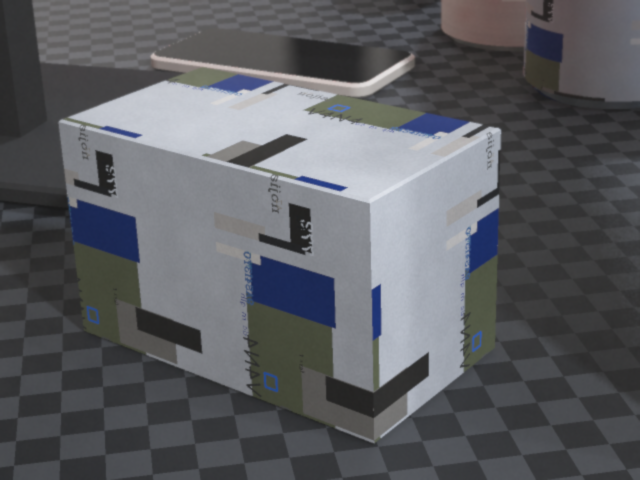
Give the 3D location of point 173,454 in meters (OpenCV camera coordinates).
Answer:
(-0.044, 0.064, 0.387)

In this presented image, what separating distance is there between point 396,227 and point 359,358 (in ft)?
0.133

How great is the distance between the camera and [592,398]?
0.408 meters

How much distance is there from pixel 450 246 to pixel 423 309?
21mm

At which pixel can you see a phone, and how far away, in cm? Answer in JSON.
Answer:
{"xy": [288, 60], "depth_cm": 72.6}

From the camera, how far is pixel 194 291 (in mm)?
414

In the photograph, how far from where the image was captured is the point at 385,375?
0.384 m

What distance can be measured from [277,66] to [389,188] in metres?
0.365

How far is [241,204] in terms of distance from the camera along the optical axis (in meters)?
0.387

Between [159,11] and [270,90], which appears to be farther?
[159,11]

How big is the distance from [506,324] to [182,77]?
0.474ft

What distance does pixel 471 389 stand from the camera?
16.35 inches

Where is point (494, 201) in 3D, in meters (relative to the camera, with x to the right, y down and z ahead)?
(0.056, -0.012, 0.413)

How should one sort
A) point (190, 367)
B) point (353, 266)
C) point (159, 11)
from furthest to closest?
point (159, 11) > point (190, 367) > point (353, 266)

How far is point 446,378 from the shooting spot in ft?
1.361

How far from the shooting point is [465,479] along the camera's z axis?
371 mm

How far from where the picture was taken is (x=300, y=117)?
16.54 inches

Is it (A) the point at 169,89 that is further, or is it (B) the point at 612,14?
(B) the point at 612,14
